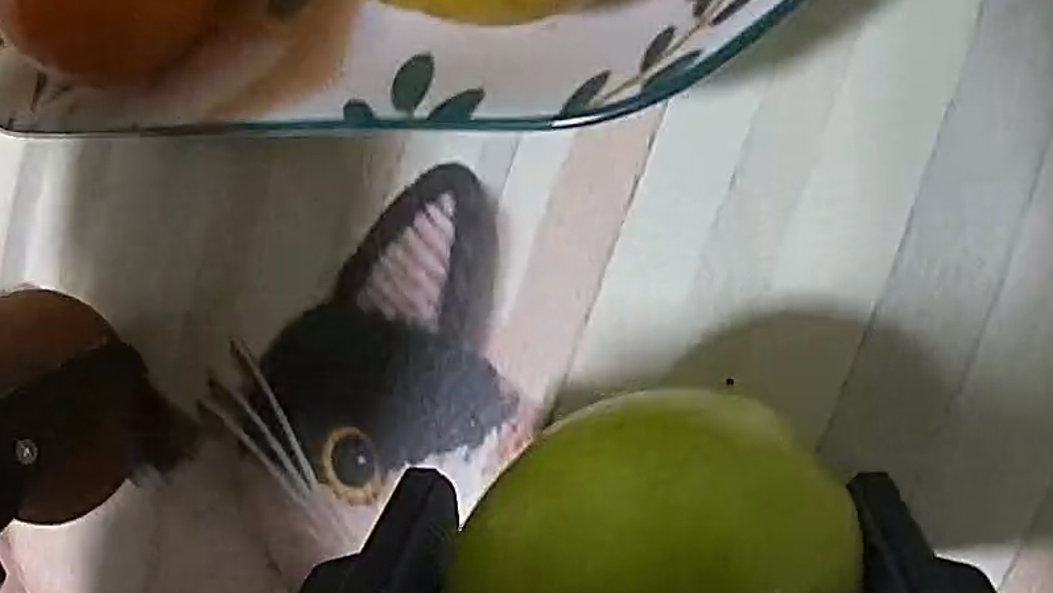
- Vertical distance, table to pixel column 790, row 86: 0.0 in
